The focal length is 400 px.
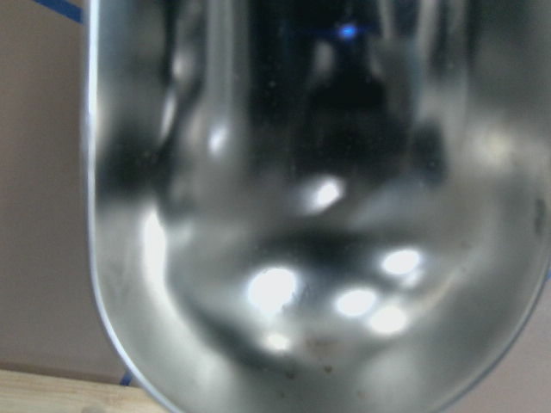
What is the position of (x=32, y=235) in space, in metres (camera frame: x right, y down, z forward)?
(-0.207, 0.026, 0.337)

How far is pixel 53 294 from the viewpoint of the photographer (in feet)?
1.21

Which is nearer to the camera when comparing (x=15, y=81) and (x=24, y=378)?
(x=15, y=81)

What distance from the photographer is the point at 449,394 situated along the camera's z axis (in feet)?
0.63

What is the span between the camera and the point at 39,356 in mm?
398

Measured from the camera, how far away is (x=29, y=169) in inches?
12.23

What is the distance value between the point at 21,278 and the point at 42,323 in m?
0.05

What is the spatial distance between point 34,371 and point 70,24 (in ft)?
1.12

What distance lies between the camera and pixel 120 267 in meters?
0.16

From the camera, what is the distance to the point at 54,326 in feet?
1.26

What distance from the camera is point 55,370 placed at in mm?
410

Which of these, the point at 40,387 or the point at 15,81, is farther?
the point at 40,387

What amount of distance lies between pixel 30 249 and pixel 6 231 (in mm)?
23

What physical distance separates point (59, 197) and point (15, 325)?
0.490ft

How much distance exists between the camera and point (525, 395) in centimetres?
59.3

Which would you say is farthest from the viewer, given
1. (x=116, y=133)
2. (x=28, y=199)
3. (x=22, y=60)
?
(x=28, y=199)

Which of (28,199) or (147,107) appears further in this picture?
(28,199)

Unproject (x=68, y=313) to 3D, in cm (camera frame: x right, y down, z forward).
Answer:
(-19.9, 10.4, 38.1)

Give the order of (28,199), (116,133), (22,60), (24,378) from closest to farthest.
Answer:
(116,133) → (22,60) → (28,199) → (24,378)

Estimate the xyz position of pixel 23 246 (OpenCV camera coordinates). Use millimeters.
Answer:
(-217, 35, 340)

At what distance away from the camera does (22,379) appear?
397 millimetres

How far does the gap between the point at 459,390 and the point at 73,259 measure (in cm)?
31.7

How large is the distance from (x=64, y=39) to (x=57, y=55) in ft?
0.04
